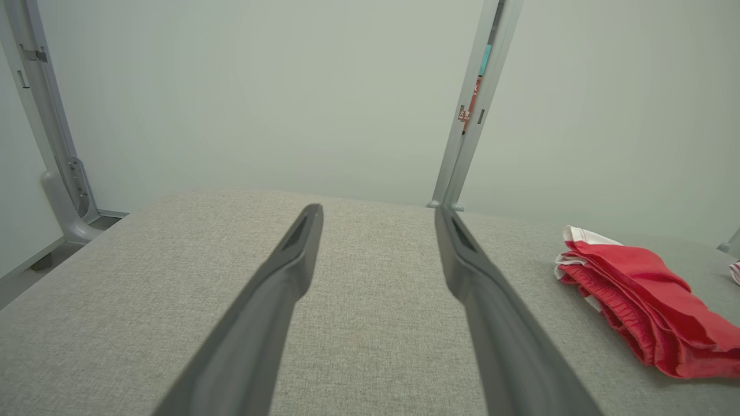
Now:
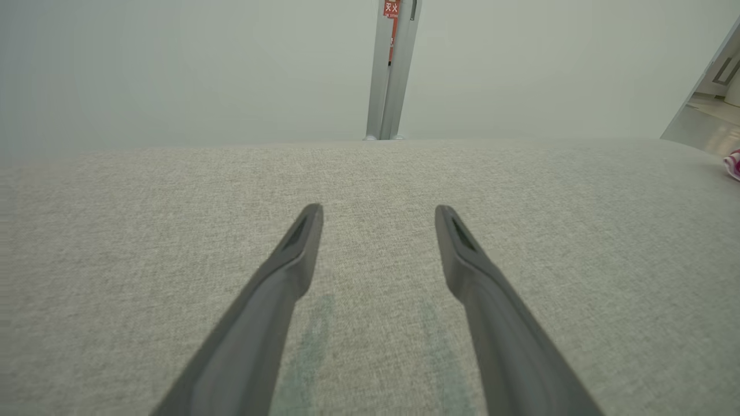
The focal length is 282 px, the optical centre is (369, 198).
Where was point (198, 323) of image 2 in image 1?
[349, 279]
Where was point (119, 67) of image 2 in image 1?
[278, 135]
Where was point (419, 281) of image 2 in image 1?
[446, 287]
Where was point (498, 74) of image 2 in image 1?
[550, 167]
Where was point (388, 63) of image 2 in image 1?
[457, 150]
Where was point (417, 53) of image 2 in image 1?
[480, 145]
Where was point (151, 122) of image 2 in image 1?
[286, 170]
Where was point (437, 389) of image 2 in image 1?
[444, 326]
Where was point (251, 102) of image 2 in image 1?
[353, 166]
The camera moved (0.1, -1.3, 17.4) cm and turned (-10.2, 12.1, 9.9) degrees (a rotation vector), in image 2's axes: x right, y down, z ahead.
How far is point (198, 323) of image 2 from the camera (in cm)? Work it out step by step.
Same point in image 1: (349, 279)
Lens distortion: small
With the camera's turn undone = (349, 279) rotated by (10.2, -12.1, -9.9) degrees = (299, 236)
Shift in x = 299 - 198 = 101 px
Pixels from centre = 299 - 369 = -70 px
Depth = (focal length · move right - pixels from centre · move ahead) / shift = (282 · 0.1 - (-70) · 17.4) / 101 = (28.2 - (-1218)) / 101 = 1246.2 / 101 = 12.3 cm
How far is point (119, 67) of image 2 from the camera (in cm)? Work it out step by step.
Same point in image 1: (278, 135)
Lens distortion: too large to triangulate
Depth ≈ 43.7 cm
